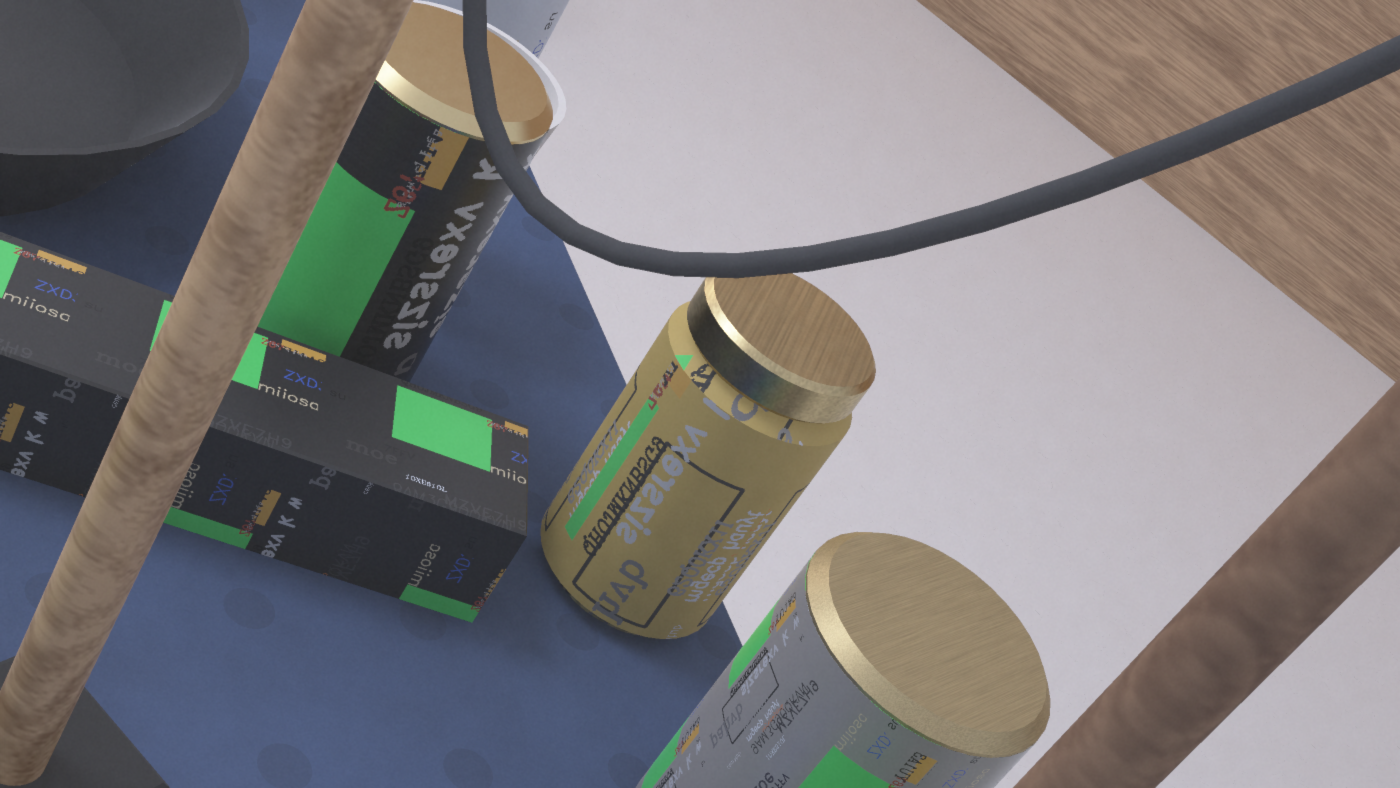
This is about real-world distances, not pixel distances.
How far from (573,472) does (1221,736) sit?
150.1 centimetres

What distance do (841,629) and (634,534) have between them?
0.391 feet

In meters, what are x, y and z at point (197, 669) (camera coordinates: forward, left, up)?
(0.484, 0.134, -0.073)

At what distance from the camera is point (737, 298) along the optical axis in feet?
1.755

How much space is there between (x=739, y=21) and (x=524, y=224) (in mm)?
2055

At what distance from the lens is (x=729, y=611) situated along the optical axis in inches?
65.34

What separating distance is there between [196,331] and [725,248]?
184.5cm

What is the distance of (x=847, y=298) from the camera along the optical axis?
2.234 meters

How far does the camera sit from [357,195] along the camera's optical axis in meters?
0.533

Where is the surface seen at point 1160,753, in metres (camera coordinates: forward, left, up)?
(0.254, -0.064, -0.050)

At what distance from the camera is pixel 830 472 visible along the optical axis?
6.299 feet

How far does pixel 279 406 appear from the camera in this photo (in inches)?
20.26

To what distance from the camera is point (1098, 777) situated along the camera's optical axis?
258 millimetres

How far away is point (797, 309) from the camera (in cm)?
54.8

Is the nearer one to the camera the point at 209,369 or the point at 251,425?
the point at 209,369

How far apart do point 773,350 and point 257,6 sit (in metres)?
0.347

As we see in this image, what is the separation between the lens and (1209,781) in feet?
6.047

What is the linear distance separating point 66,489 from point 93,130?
175 millimetres

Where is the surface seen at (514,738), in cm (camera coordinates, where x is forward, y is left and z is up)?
(52.2, 5.3, -9.9)

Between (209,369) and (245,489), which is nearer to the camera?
(209,369)
